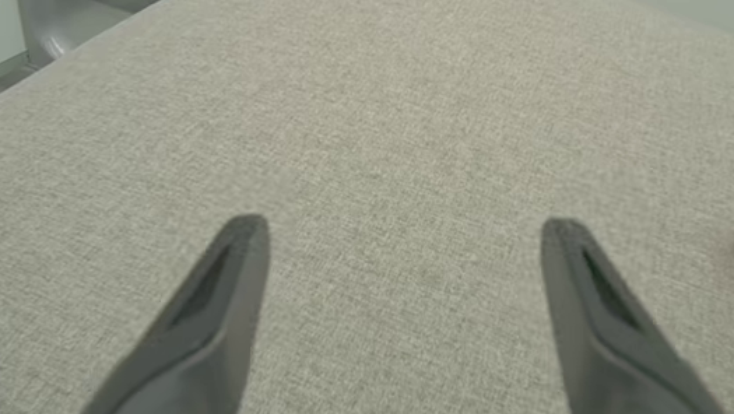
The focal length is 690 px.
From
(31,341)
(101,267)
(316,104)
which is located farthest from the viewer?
(316,104)

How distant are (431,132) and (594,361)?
0.220 meters

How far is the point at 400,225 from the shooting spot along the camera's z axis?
25.0 cm

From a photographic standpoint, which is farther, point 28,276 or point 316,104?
point 316,104

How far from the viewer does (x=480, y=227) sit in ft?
0.828

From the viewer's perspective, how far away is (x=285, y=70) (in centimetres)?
32.2

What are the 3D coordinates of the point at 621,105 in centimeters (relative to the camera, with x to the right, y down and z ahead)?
(12.3, -4.9, 32.7)

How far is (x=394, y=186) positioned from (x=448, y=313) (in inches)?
2.43

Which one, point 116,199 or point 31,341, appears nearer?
point 31,341

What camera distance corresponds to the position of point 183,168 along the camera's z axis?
262 mm

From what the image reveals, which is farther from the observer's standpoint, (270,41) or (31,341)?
(270,41)

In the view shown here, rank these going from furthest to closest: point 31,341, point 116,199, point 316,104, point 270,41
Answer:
point 270,41, point 316,104, point 116,199, point 31,341

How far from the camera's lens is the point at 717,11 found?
72.5 centimetres

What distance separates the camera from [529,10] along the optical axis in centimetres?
40.7

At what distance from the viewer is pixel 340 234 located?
244 millimetres

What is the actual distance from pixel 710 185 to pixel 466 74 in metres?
0.122

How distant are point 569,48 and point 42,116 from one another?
10.43 inches

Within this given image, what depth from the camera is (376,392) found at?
0.202 metres

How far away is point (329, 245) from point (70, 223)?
90mm

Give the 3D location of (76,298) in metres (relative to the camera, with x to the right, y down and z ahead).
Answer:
(-0.091, 0.029, 0.216)

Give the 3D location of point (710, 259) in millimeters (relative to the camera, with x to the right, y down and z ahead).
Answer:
(129, 20, 253)

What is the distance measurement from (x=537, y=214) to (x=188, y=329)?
19.9 centimetres

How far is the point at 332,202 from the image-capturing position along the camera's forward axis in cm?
25.5
